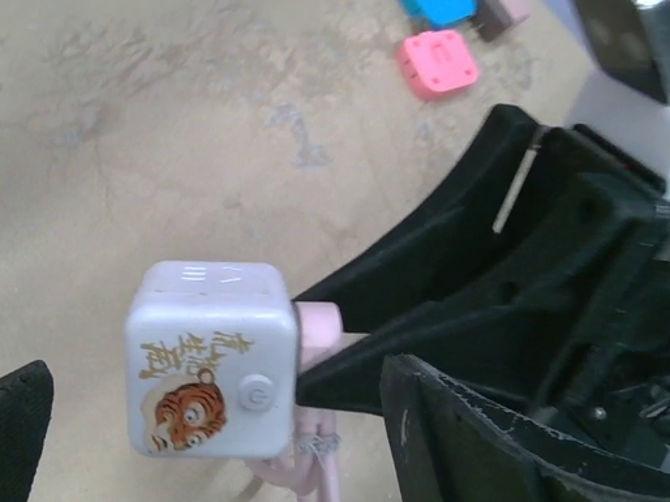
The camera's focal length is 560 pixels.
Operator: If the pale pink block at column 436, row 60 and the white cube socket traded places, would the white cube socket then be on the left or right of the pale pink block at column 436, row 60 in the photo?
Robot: Right.
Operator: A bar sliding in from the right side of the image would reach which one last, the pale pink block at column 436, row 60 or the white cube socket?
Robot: The white cube socket.
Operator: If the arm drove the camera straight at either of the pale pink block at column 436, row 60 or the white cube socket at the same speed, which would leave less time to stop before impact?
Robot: The white cube socket.
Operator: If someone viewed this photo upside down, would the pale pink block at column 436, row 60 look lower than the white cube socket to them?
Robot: Yes.
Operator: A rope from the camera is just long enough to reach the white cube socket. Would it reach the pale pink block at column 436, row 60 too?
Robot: No.
